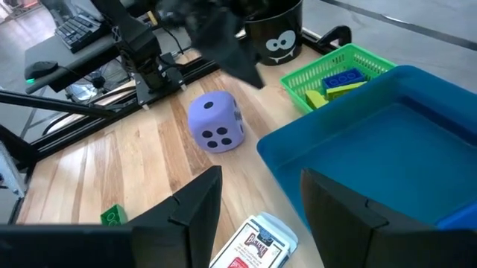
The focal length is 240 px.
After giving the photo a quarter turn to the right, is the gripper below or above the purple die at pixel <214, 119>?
below
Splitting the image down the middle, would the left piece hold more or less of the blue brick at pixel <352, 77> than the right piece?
less
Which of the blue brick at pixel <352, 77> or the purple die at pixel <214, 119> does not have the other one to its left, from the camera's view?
the purple die
